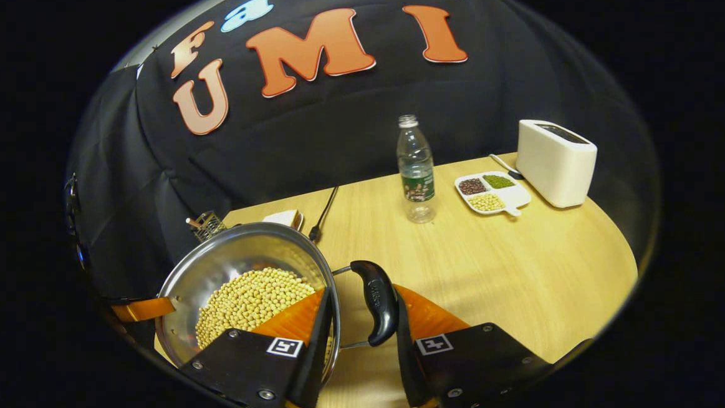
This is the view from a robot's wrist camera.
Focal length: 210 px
Depth-wise, which is further back, the spot at [399, 332] or the spot at [404, 81]?
The spot at [404, 81], by depth.
Depth-wise, which is further back, the spot at [347, 252] or the spot at [495, 129]?
The spot at [495, 129], by depth.
Depth-wise, which is further back, the spot at [493, 249] or the spot at [472, 115]?
The spot at [472, 115], by depth.
What distance separates the spot at [285, 319] from the camera? Report lengths in cm.
The camera is 8.9cm from the spot at [285, 319].
How far does the spot at [495, 129] sit from the spot at [404, 81]? Report lengths in cm.
It comes to 37.2cm.
Not the pixel distance, the real one: how far is the spot at [347, 252] from the spot at [472, 115]? Report lengths in cm.
I get 60.3cm.
Tell me how far it is between the spot at [285, 319] and the spot at [399, 332]. Report lengths in cm.
6.3cm or so.
